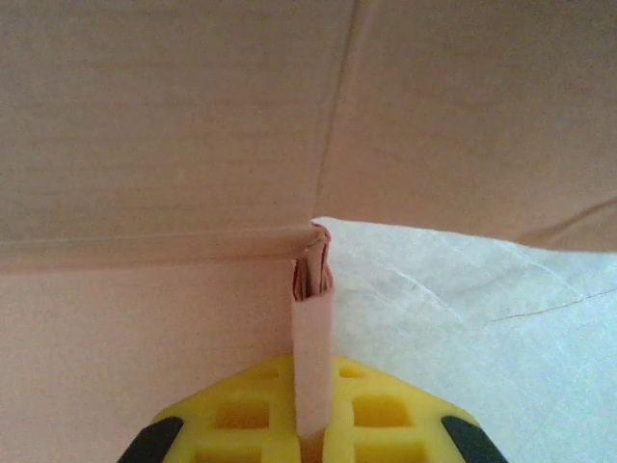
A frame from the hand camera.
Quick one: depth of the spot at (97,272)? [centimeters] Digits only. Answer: 10.6
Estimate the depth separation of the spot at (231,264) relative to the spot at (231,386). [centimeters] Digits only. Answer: 3.4
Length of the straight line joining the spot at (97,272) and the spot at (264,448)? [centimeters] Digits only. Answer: 7.4
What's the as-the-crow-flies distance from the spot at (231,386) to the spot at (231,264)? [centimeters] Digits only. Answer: 4.1
